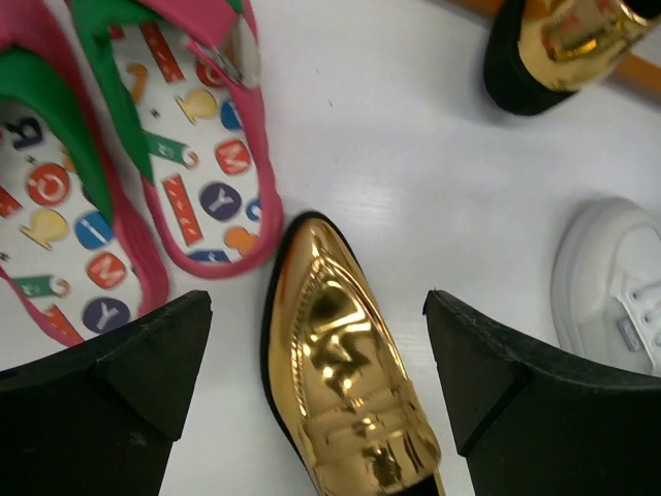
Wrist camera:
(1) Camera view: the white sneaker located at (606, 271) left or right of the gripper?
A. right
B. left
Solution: A.
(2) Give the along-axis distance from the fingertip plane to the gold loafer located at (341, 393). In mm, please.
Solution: 11 mm
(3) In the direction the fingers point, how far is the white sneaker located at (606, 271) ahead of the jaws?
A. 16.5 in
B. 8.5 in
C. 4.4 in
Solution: C.
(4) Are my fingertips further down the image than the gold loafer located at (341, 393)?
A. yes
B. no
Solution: B.
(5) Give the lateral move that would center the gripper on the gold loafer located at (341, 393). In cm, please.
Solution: 1.1 cm to the right
